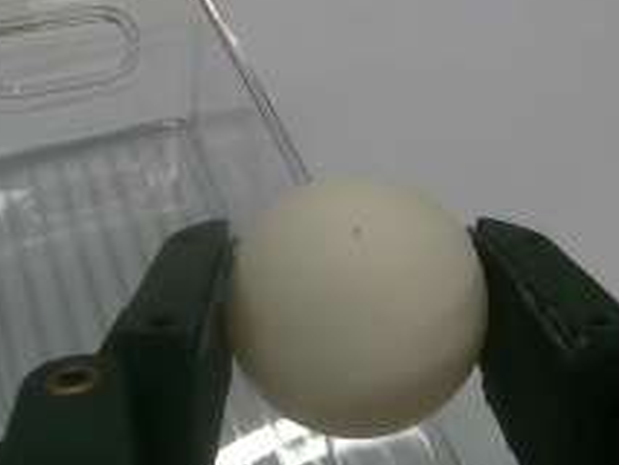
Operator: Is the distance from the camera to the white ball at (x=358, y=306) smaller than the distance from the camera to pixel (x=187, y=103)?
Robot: Yes
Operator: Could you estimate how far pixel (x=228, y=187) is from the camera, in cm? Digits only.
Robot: 24.9
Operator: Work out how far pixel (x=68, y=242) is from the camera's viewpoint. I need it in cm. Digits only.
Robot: 22.4
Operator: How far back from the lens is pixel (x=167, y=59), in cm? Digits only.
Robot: 24.4
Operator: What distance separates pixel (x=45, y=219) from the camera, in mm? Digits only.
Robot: 228
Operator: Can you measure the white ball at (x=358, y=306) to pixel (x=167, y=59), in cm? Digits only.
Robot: 19.9
